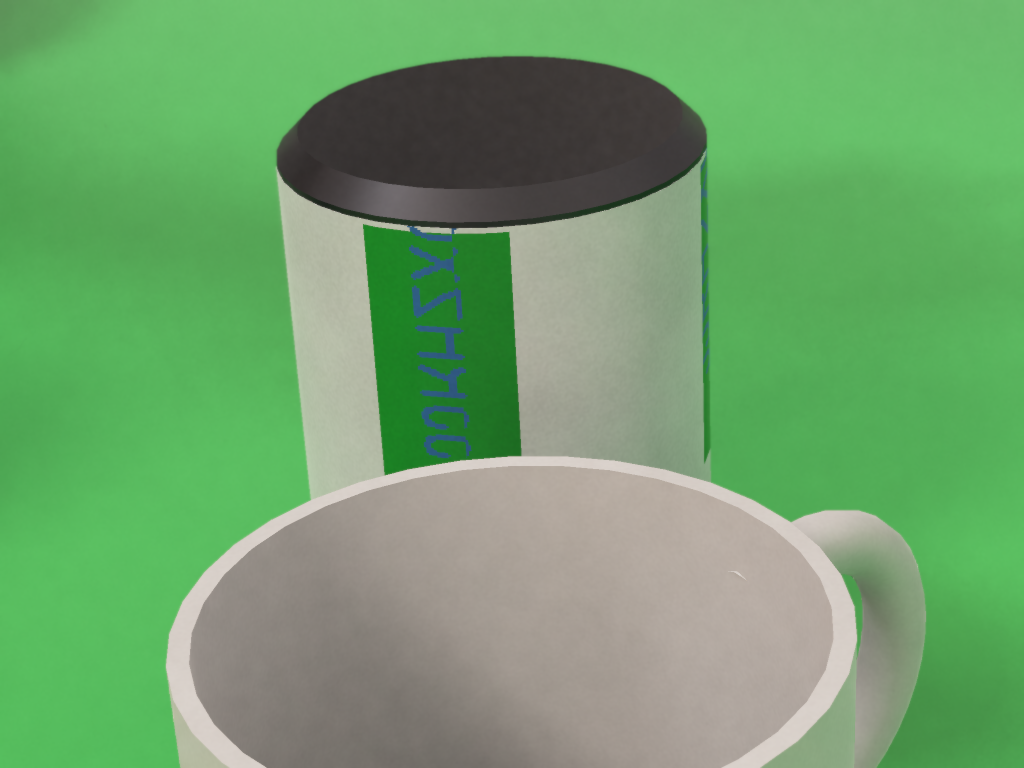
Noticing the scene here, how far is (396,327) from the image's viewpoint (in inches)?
14.17

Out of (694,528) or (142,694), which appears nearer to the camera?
(694,528)

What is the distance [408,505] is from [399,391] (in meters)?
0.037

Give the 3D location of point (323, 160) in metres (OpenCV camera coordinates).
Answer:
(-0.031, -0.037, 0.364)

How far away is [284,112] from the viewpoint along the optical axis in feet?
2.352

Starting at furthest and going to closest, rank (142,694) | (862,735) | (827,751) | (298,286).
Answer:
(142,694), (298,286), (862,735), (827,751)

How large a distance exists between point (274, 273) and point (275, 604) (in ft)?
0.940

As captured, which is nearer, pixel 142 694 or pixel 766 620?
pixel 766 620

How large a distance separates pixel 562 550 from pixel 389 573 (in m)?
0.027

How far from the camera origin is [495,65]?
1.324 feet

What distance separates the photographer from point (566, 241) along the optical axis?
0.351 meters

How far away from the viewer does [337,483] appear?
0.386 m

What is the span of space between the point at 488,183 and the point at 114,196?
328 mm

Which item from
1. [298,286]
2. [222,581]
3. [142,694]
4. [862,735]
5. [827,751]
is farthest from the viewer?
[142,694]

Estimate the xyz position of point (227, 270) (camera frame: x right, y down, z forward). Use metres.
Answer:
(-0.078, -0.031, 0.604)

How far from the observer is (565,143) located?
14.40 inches

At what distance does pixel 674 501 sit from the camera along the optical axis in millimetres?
327

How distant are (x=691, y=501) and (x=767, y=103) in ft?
1.296

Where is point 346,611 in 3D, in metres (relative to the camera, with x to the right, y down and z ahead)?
(-0.025, 0.034, 0.334)

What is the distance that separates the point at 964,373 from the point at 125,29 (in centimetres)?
39.5

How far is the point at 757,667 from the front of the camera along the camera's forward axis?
327 millimetres

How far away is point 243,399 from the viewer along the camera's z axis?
1.749 ft

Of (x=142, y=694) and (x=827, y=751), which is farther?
(x=142, y=694)
